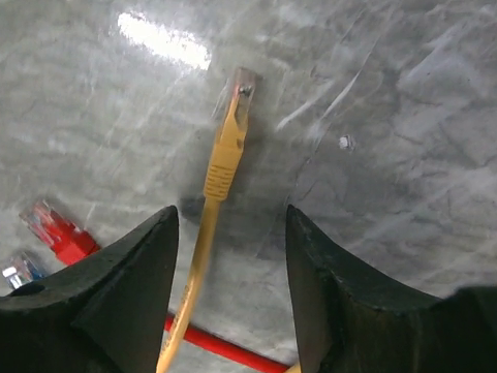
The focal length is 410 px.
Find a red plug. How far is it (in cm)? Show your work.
Pixel: (72, 244)
Opposite edges: (46, 243), (69, 221)
Size in the image = √((69 − 46)² + (243 − 221)²) = 32 px
True size ≈ 1.2 cm
Distance = focal length × true size ÷ size in the image = 410 × 1.2 ÷ 32 = 15.4 cm
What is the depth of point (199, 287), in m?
0.16
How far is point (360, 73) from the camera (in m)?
0.12
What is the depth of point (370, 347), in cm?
5.0
